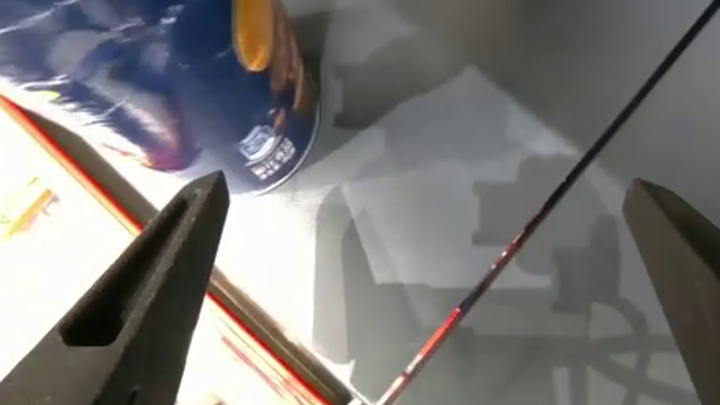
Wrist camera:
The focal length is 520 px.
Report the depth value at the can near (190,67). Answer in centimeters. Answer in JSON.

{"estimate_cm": 11.6}

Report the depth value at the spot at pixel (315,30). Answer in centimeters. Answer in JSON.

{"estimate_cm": 22.2}

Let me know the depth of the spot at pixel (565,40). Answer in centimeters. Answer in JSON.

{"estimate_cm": 21.4}

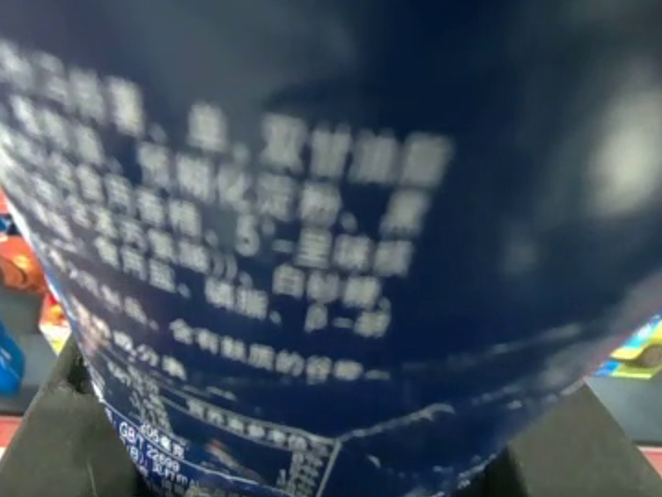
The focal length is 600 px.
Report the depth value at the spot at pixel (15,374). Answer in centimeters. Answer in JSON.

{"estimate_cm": 58.9}

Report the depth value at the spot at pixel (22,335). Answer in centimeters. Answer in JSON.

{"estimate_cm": 62.8}

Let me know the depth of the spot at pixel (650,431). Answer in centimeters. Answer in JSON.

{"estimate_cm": 66.8}

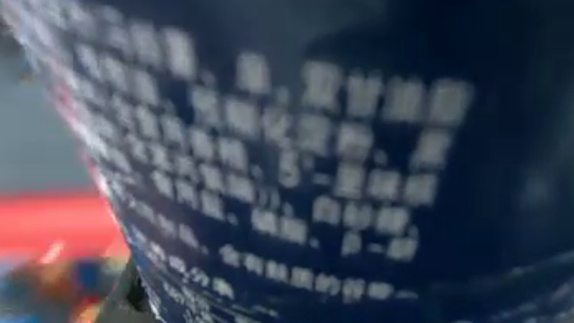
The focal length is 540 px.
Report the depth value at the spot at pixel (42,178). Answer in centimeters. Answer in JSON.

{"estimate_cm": 32.4}

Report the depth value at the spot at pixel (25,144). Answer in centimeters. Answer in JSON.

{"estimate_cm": 34.2}

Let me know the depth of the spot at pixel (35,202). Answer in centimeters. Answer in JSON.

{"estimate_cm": 31.9}

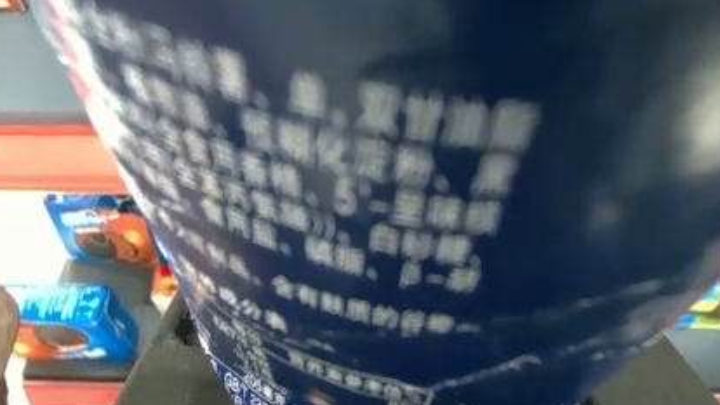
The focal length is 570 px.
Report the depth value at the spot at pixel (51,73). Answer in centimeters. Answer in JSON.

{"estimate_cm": 32.5}

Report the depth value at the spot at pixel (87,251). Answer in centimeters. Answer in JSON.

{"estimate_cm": 68.0}

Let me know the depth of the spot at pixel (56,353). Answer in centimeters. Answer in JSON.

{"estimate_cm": 60.0}

